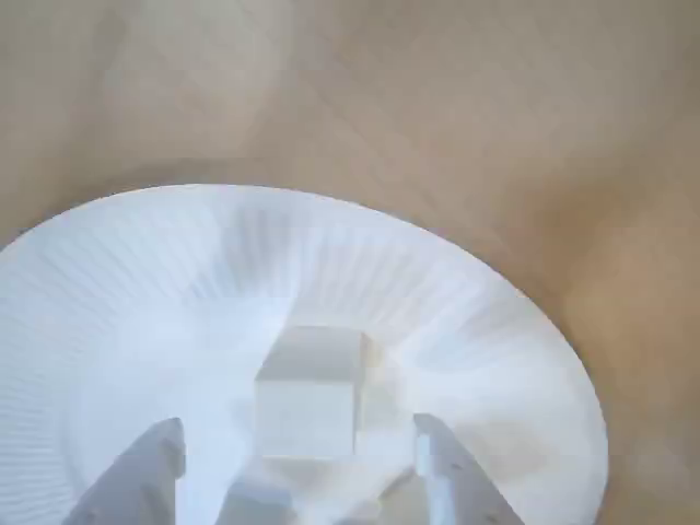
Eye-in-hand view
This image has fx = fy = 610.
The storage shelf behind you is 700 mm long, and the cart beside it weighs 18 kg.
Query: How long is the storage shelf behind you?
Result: The storage shelf is 700 mm long.
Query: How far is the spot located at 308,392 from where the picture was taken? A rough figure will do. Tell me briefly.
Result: Roughly 121 millimeters from the viewpoint.
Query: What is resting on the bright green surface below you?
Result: The surface isn't green but tan, and a white plate is resting on it.
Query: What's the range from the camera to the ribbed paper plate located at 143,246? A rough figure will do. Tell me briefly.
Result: Roughly 126 millimeters from the viewpoint.
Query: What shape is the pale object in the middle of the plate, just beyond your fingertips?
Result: It is a block with flat faces, roughly like a cube.
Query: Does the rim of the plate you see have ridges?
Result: Yes, it has ridges.
